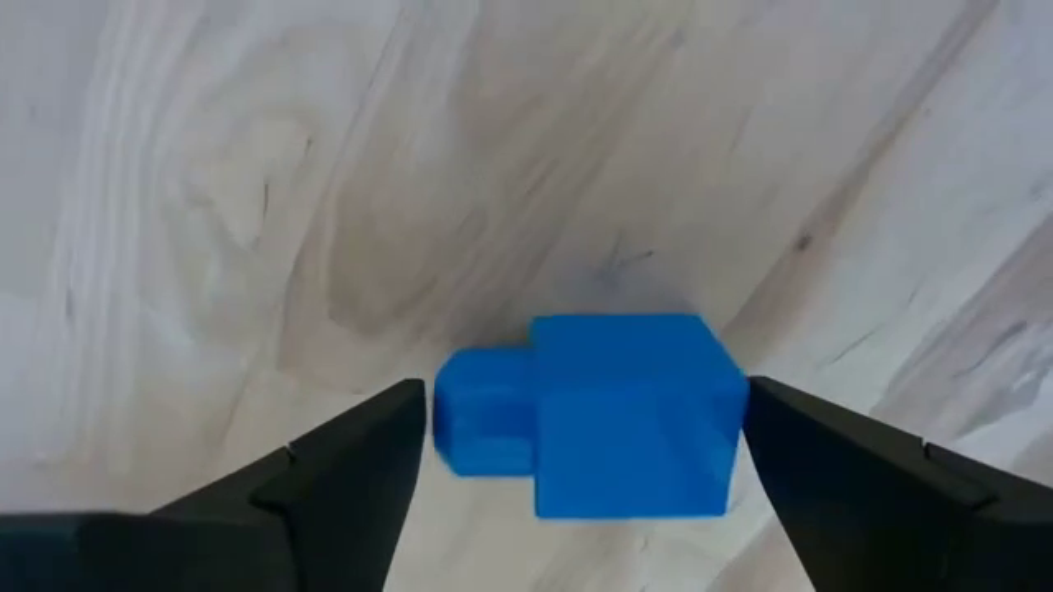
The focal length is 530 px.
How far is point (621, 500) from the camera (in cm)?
10.2
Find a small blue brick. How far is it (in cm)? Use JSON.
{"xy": [601, 410], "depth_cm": 9.7}
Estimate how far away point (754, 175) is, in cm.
11.2
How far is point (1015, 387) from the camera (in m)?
0.134
